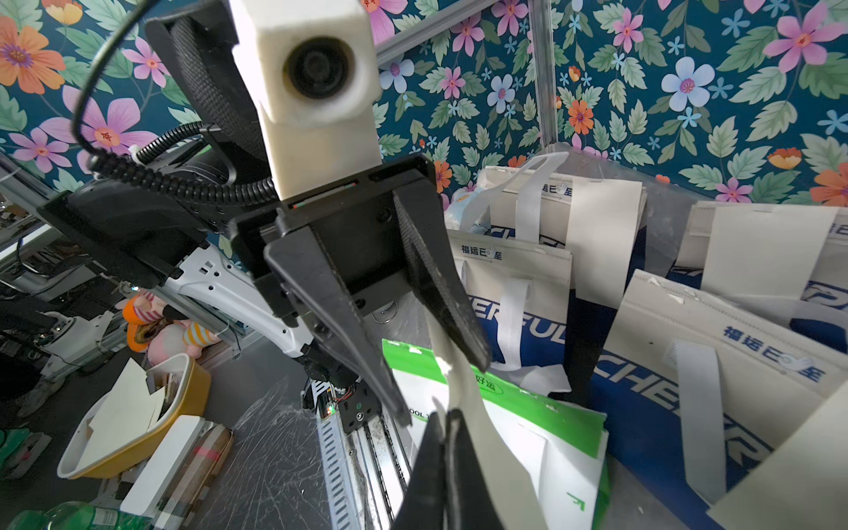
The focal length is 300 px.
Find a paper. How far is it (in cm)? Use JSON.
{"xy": [605, 201], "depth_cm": 31.6}
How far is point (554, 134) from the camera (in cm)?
89.0
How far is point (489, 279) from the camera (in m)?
0.342
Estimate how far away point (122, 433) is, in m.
0.589
